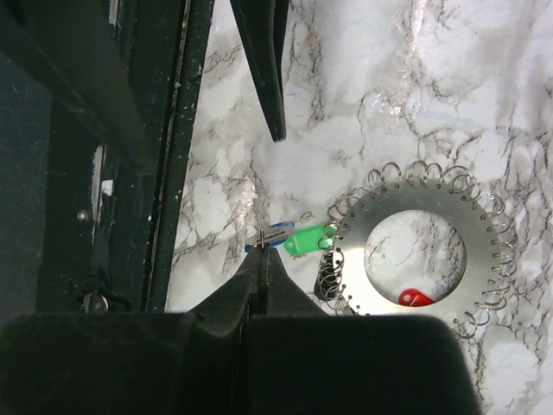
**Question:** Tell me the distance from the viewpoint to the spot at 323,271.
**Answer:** 12.5 in

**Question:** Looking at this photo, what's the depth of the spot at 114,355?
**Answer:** 1.2 in

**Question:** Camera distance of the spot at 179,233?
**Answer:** 13.4 in

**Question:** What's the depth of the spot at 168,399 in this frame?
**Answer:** 1.3 in

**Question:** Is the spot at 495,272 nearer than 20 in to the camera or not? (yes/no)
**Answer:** yes

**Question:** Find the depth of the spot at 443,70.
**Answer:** 10.8 in

